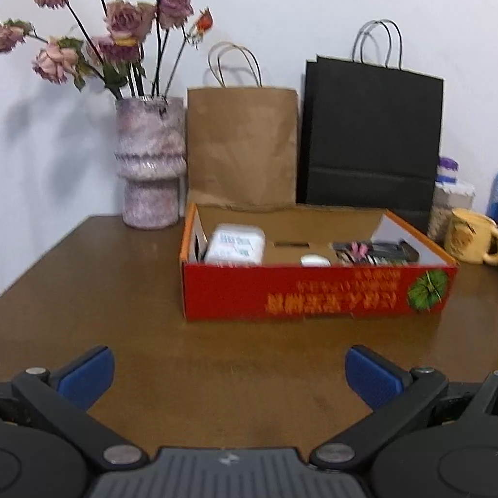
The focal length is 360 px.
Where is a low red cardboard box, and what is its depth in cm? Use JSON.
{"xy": [310, 292], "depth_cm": 39.0}
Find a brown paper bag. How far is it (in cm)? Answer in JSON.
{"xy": [242, 148], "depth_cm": 66.1}
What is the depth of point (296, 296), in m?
0.39
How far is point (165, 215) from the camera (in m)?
0.68
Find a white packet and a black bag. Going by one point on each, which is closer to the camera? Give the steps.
White packet: pixel (235, 245), depth ≈ 43.0 cm
Black bag: pixel (370, 139), depth ≈ 59.8 cm
Comparison: 43.0 < 59.8
Answer: white packet
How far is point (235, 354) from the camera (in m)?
0.35
